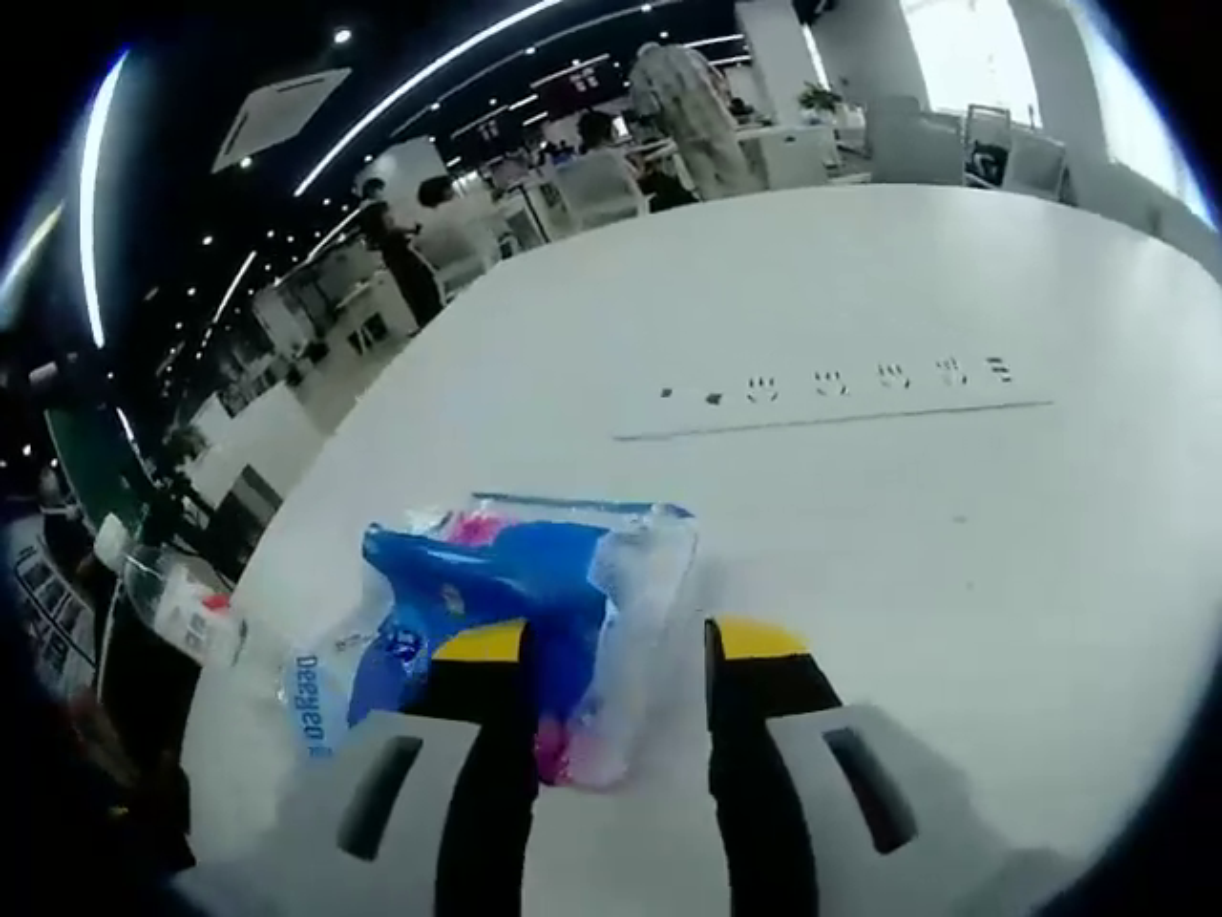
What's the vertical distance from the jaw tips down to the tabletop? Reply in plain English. The tool tip's height over the tabletop is 2.9 cm.
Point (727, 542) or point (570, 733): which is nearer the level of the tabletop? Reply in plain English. Of point (727, 542) and point (570, 733), point (727, 542) is lower.
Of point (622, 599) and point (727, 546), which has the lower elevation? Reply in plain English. The one that's lower is point (727, 546).
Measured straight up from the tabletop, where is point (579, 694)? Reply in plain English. Relative to the tabletop, the height of point (579, 694) is 4.7 cm.
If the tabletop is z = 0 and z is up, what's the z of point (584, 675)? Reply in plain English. Point (584, 675) is 4.9 cm above the tabletop.
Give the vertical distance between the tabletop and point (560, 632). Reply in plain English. Relative to the tabletop, the height of point (560, 632) is 5.7 cm.
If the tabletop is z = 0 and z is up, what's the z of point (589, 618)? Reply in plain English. Relative to the tabletop, the height of point (589, 618) is 5.9 cm.
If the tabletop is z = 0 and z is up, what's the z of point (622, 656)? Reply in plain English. Point (622, 656) is 4.7 cm above the tabletop.
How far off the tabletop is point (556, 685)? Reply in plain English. Relative to the tabletop, the height of point (556, 685) is 4.9 cm.
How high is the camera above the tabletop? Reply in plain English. The lens's height over the tabletop is 15.4 cm.
